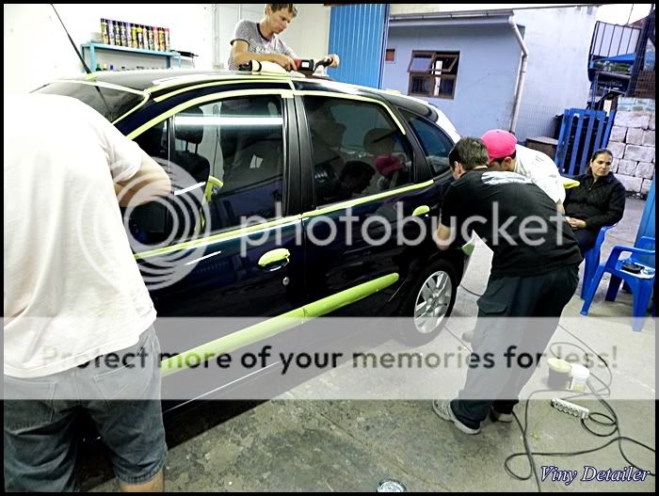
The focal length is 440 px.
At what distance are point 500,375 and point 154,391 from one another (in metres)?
1.61

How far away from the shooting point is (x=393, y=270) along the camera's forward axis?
102 inches

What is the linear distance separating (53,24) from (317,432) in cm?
474

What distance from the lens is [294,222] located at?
2.04 meters

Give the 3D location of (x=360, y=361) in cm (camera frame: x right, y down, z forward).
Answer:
(19, 72, 282)

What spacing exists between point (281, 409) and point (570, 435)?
5.03 ft

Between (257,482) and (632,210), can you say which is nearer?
(257,482)

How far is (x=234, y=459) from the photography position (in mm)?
2016

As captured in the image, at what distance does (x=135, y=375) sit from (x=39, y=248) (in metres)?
0.41

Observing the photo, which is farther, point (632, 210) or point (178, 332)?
point (632, 210)

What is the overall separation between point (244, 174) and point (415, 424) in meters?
1.55

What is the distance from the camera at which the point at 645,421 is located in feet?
8.12

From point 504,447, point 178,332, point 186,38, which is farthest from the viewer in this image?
point 186,38

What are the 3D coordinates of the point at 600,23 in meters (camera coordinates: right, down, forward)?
(7.90, -6.57, 12.95)

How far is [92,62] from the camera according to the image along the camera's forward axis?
470cm

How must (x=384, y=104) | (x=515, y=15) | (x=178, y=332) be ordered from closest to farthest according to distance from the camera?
(x=178, y=332) < (x=384, y=104) < (x=515, y=15)

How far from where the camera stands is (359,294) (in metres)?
2.44

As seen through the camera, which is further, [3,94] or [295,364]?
[295,364]

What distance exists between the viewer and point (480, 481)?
201cm

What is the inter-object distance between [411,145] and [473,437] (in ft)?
5.47

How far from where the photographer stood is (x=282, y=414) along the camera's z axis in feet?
7.57

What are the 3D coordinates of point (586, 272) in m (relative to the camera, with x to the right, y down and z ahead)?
(2.25, 0.22, 3.90)

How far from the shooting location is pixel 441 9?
5859 mm
